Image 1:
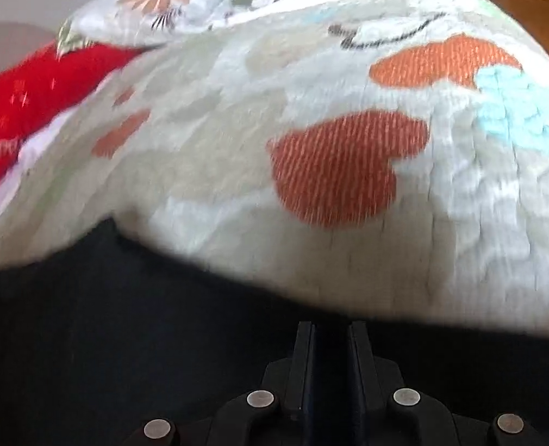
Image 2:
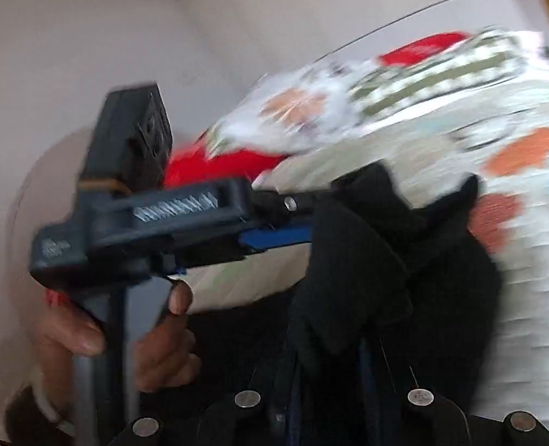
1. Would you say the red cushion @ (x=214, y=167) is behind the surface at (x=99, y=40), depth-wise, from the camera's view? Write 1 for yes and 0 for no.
0
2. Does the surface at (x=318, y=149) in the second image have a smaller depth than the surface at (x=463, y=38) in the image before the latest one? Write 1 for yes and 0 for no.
0
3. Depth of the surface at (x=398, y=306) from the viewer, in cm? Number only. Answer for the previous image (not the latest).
11.9
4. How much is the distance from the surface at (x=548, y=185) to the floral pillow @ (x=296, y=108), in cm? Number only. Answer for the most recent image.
70.0
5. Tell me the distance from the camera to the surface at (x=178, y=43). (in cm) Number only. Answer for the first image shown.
56.3
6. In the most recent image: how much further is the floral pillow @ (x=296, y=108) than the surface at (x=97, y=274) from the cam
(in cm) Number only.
70.0
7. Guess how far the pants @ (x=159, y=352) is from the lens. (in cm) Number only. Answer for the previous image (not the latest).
13.8
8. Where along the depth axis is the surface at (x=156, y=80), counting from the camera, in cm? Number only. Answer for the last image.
203.5
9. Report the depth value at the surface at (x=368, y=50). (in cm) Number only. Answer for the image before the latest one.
26.0
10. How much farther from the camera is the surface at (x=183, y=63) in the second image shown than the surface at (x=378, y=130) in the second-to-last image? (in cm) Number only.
203.4
